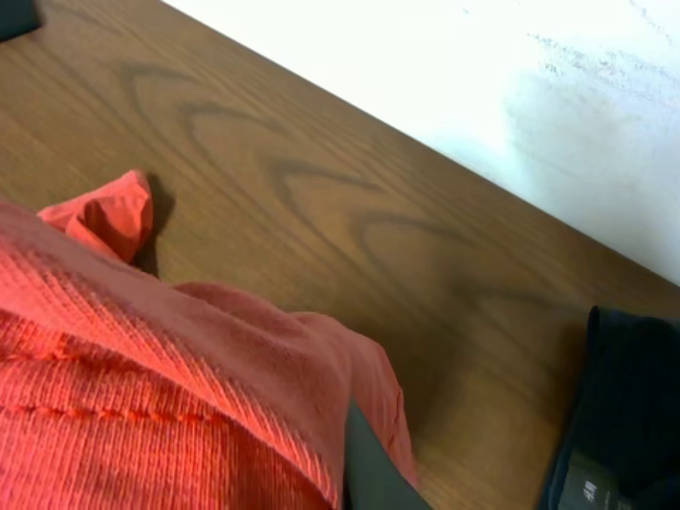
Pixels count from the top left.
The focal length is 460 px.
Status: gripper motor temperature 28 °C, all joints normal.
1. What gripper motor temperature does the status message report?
The gripper motor temperature is 28 °C.
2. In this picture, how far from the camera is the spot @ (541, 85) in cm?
Roughly 32.3 cm from the viewpoint.
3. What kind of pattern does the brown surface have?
Wavy wood grain
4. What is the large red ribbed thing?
It is a piece of red fabric, possibly a garment.
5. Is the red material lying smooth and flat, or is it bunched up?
Bunched up
